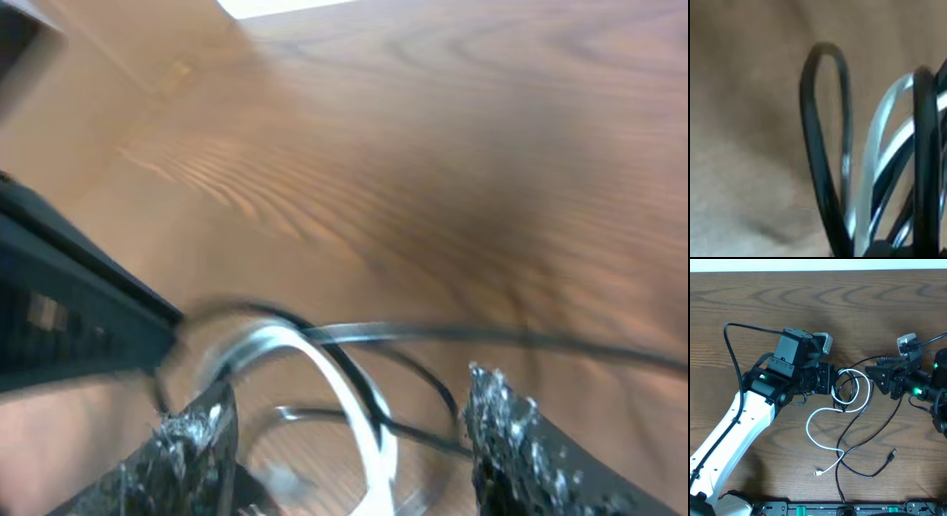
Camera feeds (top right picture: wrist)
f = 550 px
point (700, 152) distance from viewpoint: 25.0 centimetres
point (733, 188) to point (696, 256) straight line: 3.1 centimetres
point (705, 10) depth estimate: 25.0 centimetres
camera-to-point (910, 51) distance: 28.3 centimetres
distance between point (705, 10) and point (744, 88): 3.8 centimetres
point (696, 256) camera range: 25.0 centimetres
point (910, 51) / point (700, 152) distance: 11.3 centimetres
point (753, 14) depth estimate: 25.7 centimetres
